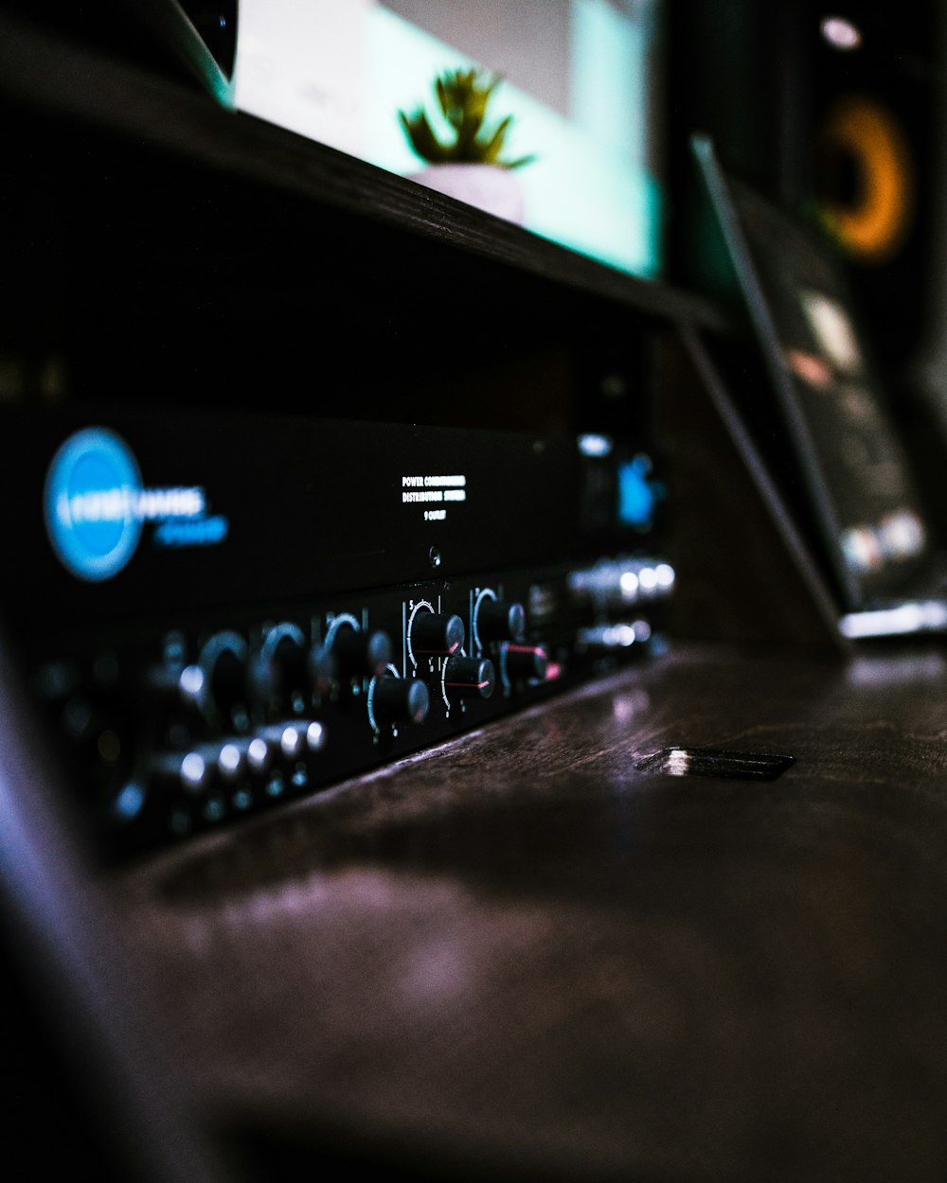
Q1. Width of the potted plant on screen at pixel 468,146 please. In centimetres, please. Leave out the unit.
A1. 6.4

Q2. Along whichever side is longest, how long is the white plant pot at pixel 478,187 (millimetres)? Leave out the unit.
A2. 64

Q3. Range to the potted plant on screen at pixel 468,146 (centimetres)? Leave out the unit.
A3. 103.4

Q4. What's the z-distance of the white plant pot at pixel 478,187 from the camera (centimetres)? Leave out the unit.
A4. 100.9

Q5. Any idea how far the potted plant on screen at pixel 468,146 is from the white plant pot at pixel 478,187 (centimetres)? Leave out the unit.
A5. 4.0

